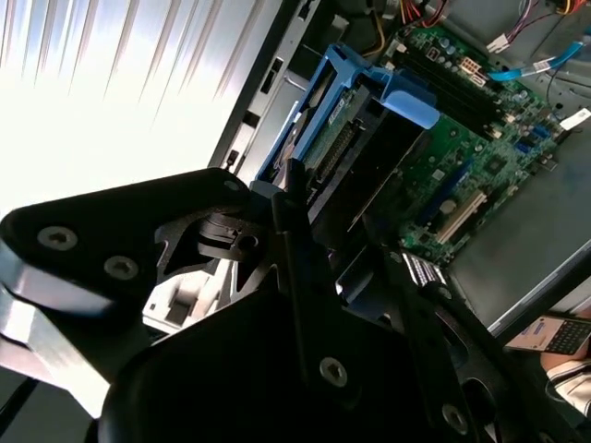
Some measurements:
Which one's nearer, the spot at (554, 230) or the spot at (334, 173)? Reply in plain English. The spot at (334, 173) is in front.
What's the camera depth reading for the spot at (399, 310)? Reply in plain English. Maybe 9.5 cm.
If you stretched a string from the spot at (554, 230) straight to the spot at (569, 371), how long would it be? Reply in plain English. Best guess: 39.4 cm.
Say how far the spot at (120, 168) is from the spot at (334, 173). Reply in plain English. Straight line: 43.8 cm.
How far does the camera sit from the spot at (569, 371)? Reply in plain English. About 63.0 cm from the camera.
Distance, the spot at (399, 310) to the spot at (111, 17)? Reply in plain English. They're about 45.3 cm apart.
